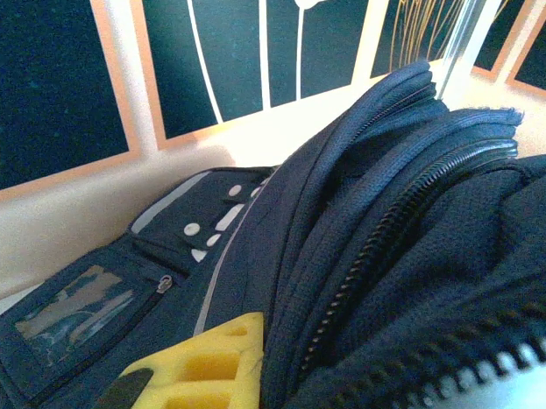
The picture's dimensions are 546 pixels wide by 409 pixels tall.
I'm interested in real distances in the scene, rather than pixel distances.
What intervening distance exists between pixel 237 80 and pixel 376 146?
1.140ft

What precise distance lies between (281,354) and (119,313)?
275 mm

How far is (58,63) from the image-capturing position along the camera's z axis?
293mm

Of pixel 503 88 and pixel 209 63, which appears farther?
pixel 503 88

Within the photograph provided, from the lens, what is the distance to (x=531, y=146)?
0.628 m

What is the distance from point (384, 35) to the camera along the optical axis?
526mm

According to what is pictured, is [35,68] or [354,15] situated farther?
[354,15]

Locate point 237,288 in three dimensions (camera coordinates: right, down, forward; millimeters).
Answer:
(-13, 31, 127)

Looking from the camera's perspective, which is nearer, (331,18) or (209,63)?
(209,63)

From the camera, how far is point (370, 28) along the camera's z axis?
1.643ft

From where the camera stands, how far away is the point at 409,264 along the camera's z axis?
0.070 metres

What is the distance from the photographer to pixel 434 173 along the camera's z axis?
79mm

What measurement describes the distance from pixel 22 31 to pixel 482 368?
1.155 feet

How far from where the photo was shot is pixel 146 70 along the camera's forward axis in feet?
1.122

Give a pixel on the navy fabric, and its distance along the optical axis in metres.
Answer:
(418, 242), 0.074 metres

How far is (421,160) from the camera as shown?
0.081 meters

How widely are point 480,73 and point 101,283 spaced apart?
72.6 centimetres

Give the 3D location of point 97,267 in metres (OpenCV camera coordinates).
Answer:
(-0.176, 0.063, 0.344)
